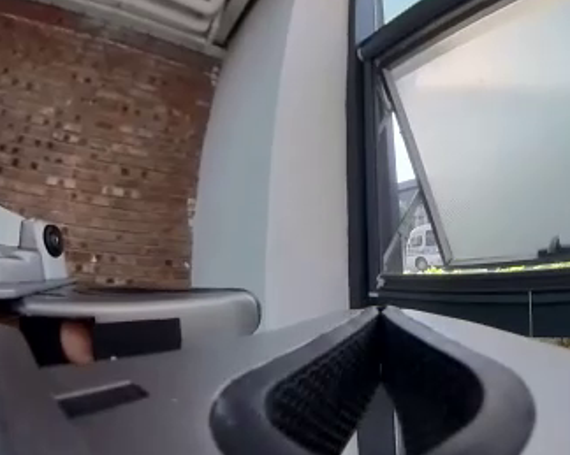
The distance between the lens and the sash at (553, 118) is 40.8 centimetres.
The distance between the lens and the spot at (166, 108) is 153.3 centimetres.
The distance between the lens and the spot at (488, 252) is 69.8 centimetres.
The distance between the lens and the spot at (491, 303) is 39.9 centimetres.
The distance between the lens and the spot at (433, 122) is 71.4 centimetres.
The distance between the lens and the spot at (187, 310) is 11.5 centimetres.
